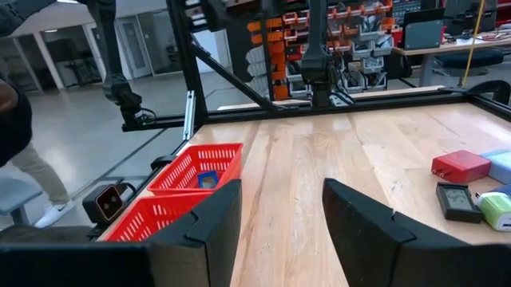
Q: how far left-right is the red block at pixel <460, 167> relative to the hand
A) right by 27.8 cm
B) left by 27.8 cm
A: A
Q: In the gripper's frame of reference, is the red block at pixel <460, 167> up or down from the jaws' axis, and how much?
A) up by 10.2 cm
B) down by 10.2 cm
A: B
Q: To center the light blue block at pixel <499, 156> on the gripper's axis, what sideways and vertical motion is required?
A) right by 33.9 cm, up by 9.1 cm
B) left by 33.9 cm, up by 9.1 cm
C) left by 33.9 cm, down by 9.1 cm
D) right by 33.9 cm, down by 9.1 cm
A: D
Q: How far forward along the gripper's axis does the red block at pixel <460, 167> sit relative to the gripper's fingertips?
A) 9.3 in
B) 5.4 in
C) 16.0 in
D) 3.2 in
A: A
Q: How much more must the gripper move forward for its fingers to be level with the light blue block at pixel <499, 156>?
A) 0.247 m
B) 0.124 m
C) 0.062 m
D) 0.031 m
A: A
